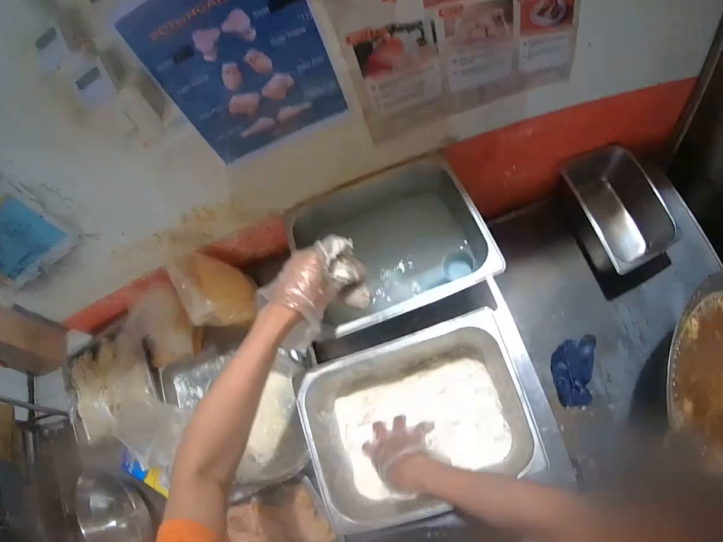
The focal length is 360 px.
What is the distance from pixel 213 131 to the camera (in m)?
0.457

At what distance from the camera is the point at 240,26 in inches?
13.22

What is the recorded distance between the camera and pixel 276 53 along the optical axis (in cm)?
38.6

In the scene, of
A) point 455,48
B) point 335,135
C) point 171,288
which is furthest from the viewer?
point 171,288

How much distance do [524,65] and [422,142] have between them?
235mm

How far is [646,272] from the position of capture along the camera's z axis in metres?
0.734

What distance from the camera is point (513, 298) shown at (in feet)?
2.796

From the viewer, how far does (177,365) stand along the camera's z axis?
69.2 centimetres

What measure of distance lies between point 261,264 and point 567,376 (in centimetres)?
72.3

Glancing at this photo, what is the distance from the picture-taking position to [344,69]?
1.444ft

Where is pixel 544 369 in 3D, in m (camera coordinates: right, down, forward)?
(0.428, 0.235, 0.754)

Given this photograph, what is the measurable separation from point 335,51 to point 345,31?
0.030 meters

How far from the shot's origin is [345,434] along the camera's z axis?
59.5cm

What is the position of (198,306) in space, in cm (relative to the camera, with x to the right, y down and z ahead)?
(-29.0, 6.4, 59.7)

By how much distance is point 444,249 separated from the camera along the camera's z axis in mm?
669

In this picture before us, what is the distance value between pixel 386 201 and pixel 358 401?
376 millimetres

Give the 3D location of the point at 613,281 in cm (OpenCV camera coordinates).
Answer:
(64.6, 3.3, 77.0)

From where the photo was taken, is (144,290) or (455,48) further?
(144,290)

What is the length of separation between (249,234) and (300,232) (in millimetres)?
102

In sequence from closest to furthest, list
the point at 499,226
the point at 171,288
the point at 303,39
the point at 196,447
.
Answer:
the point at 196,447 → the point at 303,39 → the point at 171,288 → the point at 499,226

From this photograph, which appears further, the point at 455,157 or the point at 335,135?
the point at 455,157

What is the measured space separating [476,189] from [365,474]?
24.60 inches

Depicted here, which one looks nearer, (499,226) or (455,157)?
(455,157)
